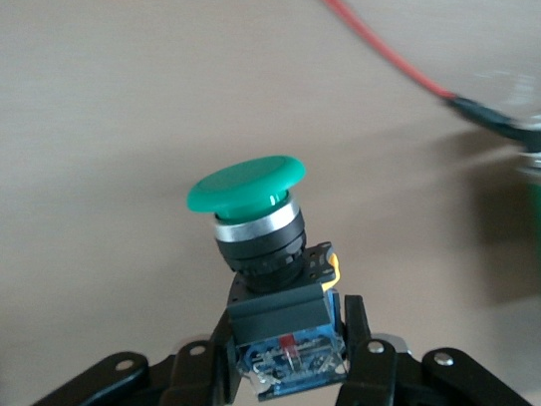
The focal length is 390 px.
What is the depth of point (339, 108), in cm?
22.0
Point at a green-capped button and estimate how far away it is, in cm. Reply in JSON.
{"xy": [244, 192], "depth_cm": 11.4}
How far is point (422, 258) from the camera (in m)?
0.24
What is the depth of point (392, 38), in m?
0.21
